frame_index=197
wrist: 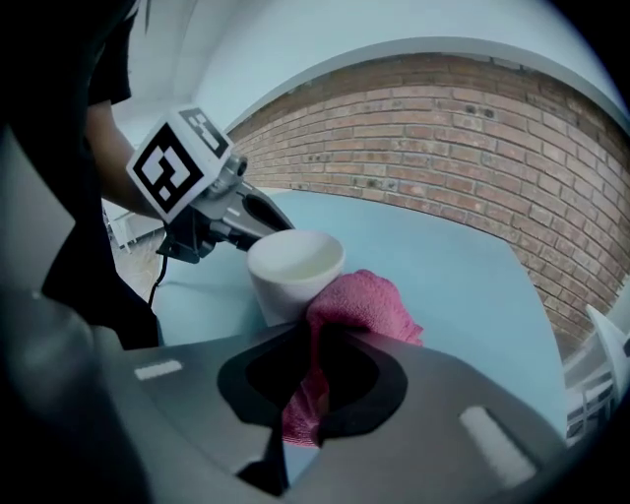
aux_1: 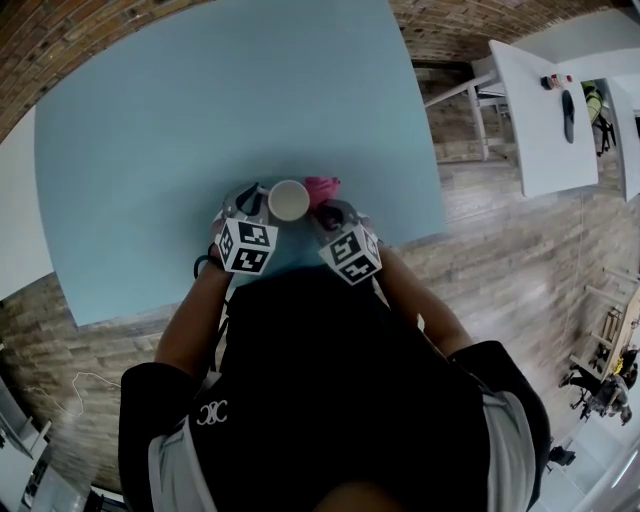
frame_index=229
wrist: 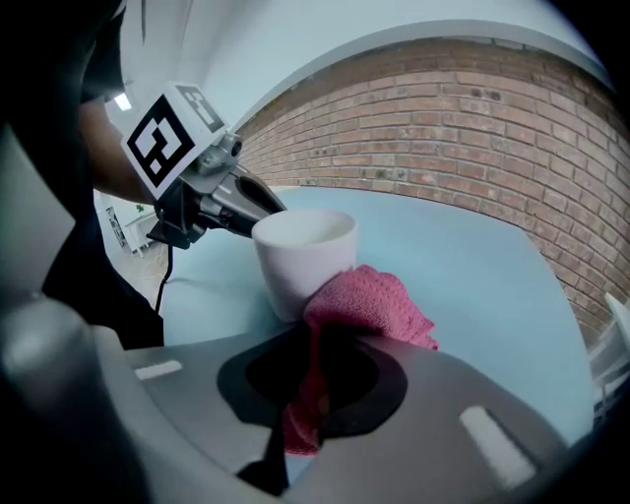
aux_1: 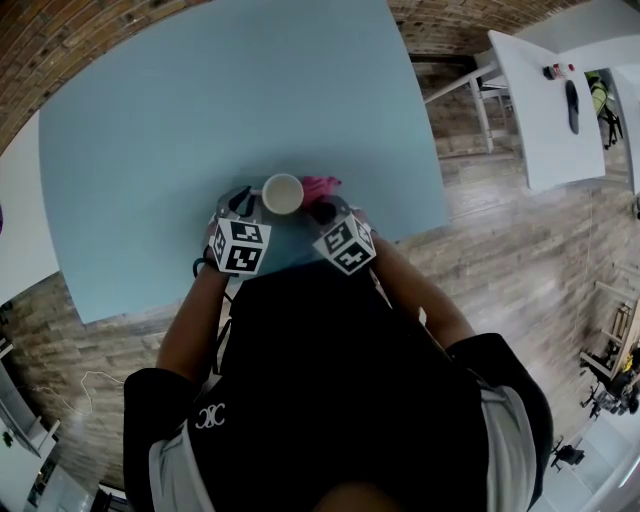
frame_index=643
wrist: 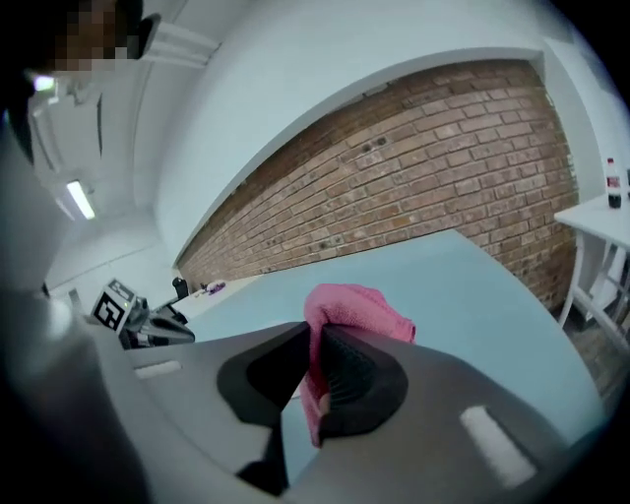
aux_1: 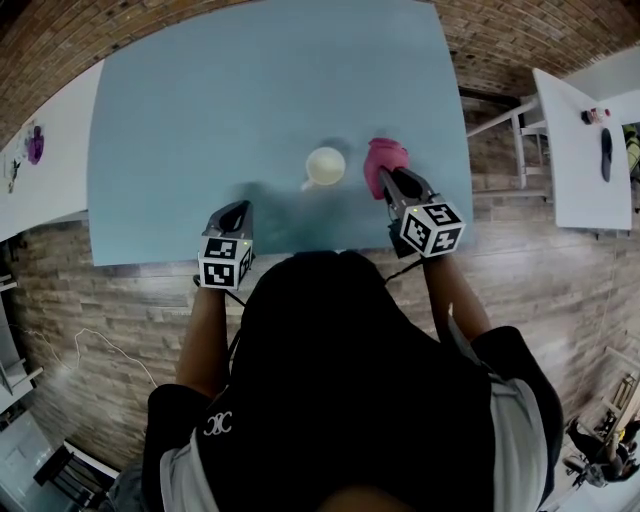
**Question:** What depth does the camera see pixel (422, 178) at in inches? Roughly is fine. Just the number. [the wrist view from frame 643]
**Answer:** 19

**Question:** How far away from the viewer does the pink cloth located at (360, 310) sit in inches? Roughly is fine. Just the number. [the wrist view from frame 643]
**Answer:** 4

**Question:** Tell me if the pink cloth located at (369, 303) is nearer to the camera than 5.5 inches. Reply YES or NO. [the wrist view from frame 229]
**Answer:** YES

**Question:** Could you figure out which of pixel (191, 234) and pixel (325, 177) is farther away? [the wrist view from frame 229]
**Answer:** pixel (325, 177)

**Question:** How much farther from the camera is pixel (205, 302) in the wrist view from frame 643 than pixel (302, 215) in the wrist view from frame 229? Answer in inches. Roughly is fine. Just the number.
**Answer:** 29

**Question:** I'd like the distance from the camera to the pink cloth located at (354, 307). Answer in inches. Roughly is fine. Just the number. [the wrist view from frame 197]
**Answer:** 4

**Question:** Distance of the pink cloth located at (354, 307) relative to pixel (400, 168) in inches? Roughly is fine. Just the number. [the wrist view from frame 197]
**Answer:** 26

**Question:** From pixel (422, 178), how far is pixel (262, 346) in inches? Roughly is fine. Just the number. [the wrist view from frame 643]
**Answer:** 27

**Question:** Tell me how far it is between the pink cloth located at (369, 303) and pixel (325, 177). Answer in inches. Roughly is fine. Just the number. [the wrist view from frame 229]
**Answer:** 34

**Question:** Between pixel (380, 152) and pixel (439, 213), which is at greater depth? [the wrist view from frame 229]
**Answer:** pixel (380, 152)

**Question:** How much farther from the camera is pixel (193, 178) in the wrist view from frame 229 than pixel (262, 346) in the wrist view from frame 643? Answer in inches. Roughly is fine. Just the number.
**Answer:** 1

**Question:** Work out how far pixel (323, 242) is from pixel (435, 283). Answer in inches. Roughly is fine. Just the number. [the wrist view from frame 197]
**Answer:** 8

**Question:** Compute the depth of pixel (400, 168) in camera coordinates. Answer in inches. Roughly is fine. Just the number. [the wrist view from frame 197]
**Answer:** 21

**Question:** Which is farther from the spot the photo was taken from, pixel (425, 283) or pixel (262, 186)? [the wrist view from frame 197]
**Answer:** pixel (262, 186)

